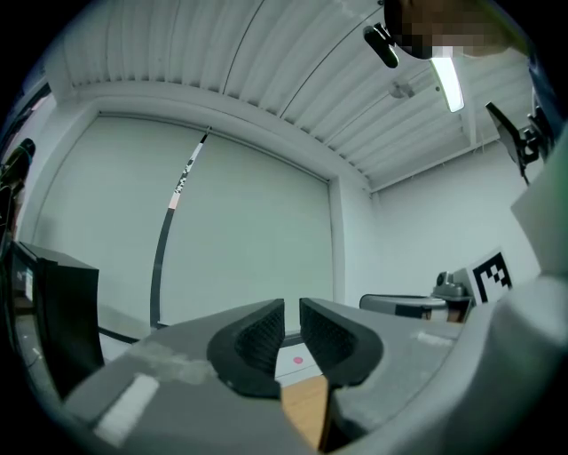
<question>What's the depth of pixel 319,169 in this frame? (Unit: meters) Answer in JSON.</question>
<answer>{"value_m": 1.70}</answer>
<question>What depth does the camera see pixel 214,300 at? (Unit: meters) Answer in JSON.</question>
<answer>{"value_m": 0.91}</answer>
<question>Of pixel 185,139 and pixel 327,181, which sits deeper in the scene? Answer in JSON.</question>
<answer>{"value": "pixel 327,181"}</answer>
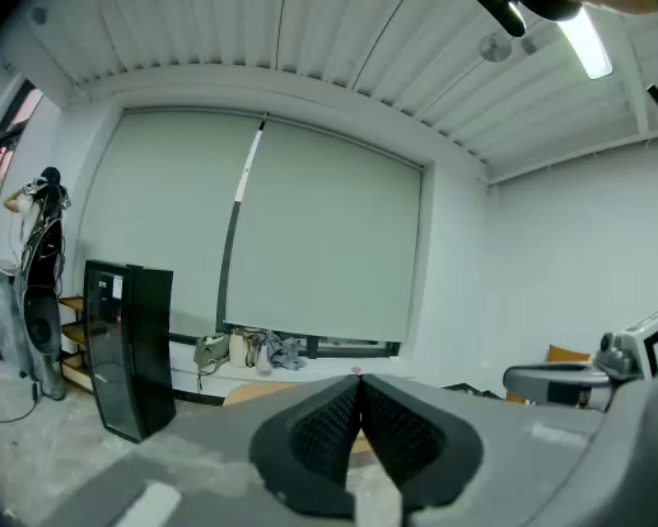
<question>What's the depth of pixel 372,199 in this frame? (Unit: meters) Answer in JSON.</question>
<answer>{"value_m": 1.74}</answer>
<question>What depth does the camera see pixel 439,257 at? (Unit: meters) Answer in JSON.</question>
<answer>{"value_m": 1.67}</answer>
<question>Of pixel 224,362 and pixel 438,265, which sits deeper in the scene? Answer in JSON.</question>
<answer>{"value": "pixel 438,265"}</answer>
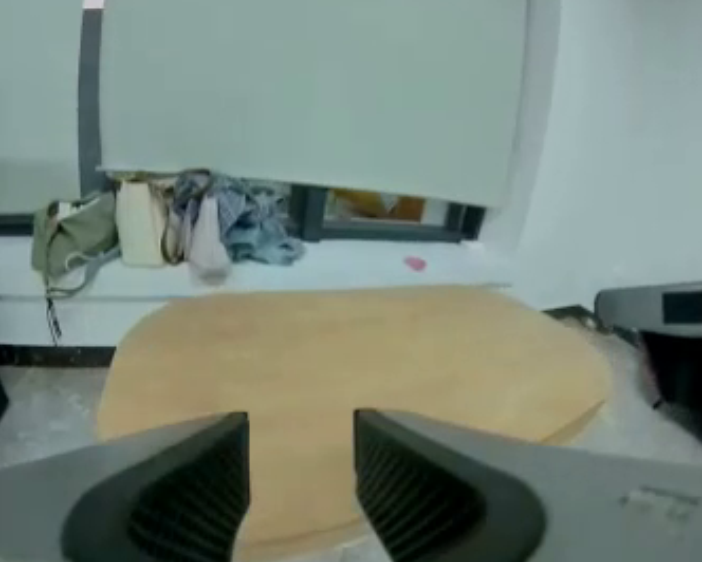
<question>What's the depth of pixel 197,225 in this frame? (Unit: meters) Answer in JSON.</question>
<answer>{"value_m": 0.76}</answer>
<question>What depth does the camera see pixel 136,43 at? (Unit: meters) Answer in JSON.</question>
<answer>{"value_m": 0.69}</answer>
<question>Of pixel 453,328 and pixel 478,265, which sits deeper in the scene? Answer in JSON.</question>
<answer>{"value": "pixel 478,265"}</answer>
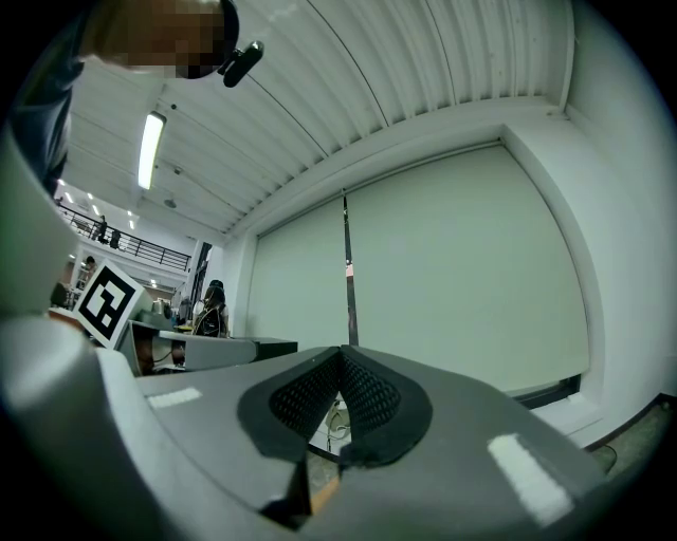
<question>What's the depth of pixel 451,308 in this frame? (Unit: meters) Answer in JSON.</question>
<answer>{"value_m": 0.90}</answer>
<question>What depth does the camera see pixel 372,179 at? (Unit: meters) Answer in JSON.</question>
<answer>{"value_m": 1.50}</answer>
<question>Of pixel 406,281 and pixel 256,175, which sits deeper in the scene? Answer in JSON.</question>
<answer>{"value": "pixel 256,175"}</answer>
